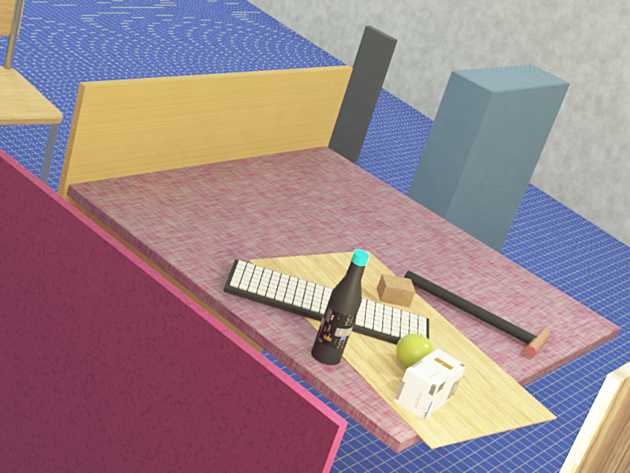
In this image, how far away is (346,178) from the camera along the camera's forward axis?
9.447ft

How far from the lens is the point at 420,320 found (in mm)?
2251

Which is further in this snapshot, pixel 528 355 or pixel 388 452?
pixel 388 452

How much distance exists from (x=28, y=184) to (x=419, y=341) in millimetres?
812

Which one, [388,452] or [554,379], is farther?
[554,379]

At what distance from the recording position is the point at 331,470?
3063 millimetres

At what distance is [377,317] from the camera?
2207 mm

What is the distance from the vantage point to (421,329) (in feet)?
7.274

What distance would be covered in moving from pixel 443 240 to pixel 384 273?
41.3 cm

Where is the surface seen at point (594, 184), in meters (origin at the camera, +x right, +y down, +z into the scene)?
(1.427, -0.267, 5.436)

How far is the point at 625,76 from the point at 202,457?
13.103 ft

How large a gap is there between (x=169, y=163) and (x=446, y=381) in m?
0.977

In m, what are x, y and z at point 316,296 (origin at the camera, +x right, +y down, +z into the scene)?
(0.002, 0.125, 2.209)

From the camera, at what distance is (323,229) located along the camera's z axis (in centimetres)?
255.6

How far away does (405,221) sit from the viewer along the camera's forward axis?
2.735 meters

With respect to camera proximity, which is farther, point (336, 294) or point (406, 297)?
point (406, 297)

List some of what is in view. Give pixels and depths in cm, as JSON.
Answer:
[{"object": "hammer", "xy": [483, 314], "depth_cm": 235.1}]

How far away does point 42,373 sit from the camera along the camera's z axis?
83.63 inches
